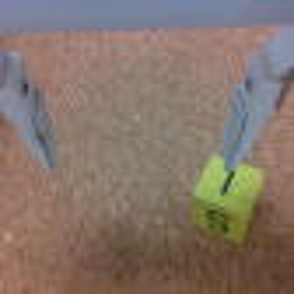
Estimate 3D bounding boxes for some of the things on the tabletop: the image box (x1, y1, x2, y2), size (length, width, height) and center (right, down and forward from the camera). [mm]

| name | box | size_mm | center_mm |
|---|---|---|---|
| yellow cube | [192, 158, 262, 242] | [35, 35, 36] | [51, 34, 237] |

